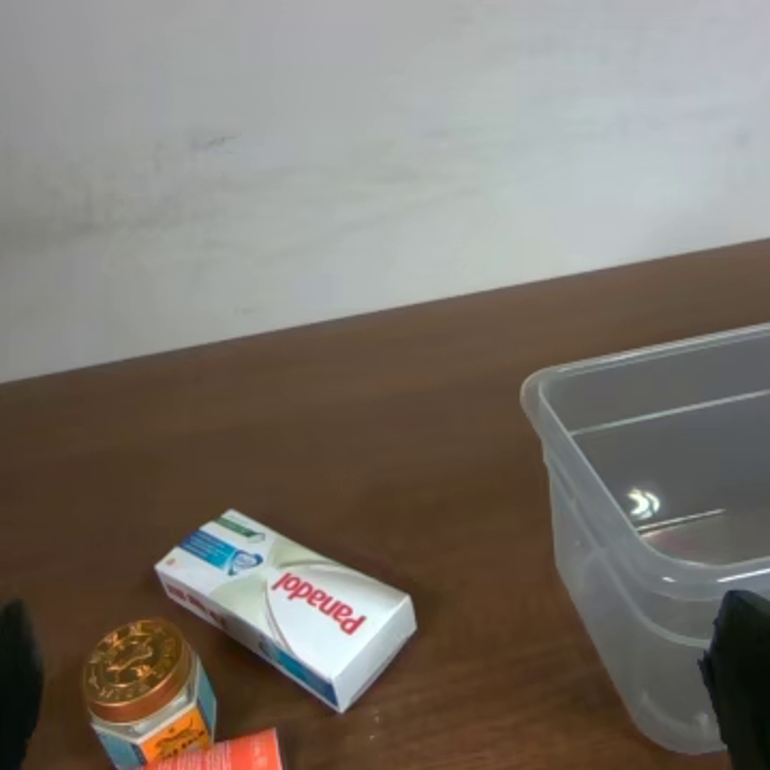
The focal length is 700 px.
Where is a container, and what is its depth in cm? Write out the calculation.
Position in the image: (148, 691)
Edges: (89, 708), (204, 675)
Size in pixels = √((204 − 89)² + (708 − 675)²) = 120 px
Actual size ≈ 4.1 cm
Depth = focal length × actual size / size in pixels = 700 × 4.1 / 120 = 23.9 cm
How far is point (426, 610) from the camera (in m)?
0.322
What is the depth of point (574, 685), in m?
0.278
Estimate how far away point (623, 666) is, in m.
0.263
